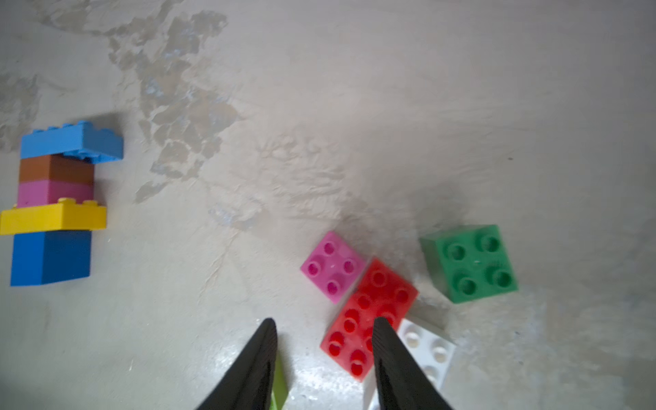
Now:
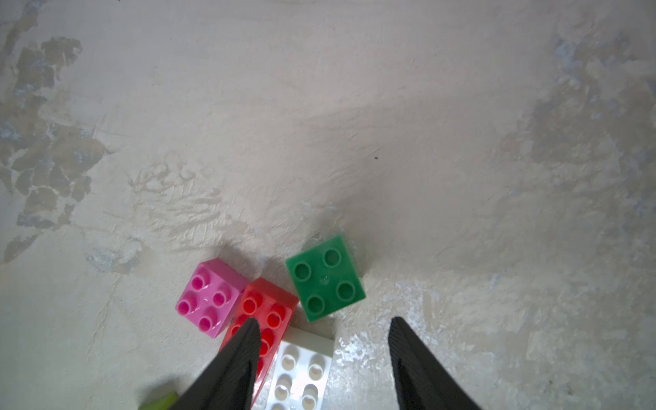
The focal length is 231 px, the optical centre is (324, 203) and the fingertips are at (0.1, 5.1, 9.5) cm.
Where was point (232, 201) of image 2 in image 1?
[355, 179]
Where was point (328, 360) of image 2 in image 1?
[451, 347]
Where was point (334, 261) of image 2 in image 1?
[492, 248]
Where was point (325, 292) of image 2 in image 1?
[479, 277]
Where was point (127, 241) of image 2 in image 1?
[248, 201]
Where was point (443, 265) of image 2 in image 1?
[574, 277]
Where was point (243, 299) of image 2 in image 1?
[369, 271]
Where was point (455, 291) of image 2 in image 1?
[585, 305]
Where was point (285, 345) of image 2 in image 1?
[407, 323]
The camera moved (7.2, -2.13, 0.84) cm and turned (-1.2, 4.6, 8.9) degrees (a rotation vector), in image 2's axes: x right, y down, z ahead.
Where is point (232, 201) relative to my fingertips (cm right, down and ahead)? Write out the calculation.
Same point in image 1: (355, 179)
Lens distortion: small
Corrected for the turn = (355, 179) rotated by (1.2, -4.6, -8.9) degrees = (332, 171)
Parallax in x = 332 - 232 = 100 px
Pixels from centre = 332 - 324 = 8 px
Depth = (focal length * move right - pixels from centre * move ahead) / parallax = (231 * 7.2 - 8 * 0.84) / 100 = (1663.2 - 6.72) / 100 = 1656.48 / 100 = 16.6 cm
Right of the camera = (x - centre x) * depth / focal length = (232 - 324) * 16.6 / 231 = -6.6 cm
Down from the camera = (y - centre y) * depth / focal length = (201 - 203) * 16.6 / 231 = -0.1 cm
From the fingertips = (right, down, depth) - fingertips = (-6.6, -0.1, 16.6) - (0.1, 5.1, 9.5) = (-6.7, -5.2, 7.1) cm
Would closing now pinch that exact spot? no
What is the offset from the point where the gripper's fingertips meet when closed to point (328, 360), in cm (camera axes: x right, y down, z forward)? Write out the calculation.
Same point in image 1: (451, 347)
Lens distortion: small
Corrected for the turn = (451, 347) rotated by (1.2, -4.6, -8.9) degrees = (446, 316)
Parallax in x = 446 - 328 = 118 px
Pixels from centre = 446 - 324 = 122 px
Depth = (focal length * move right - pixels from centre * move ahead) / parallax = (231 * 7.2 - 122 * 0.84) / 118 = (1663.2 - 102.48) / 118 = 1560.72 / 118 = 13.2 cm
Right of the camera ~ 0.2 cm
Down from the camera ~ 8.4 cm
From the fingertips = (right, down, depth) - fingertips = (0.2, 8.4, 13.2) - (0.1, 5.1, 9.5) = (0.1, 3.3, 3.7) cm
Would closing now pinch that exact spot? no
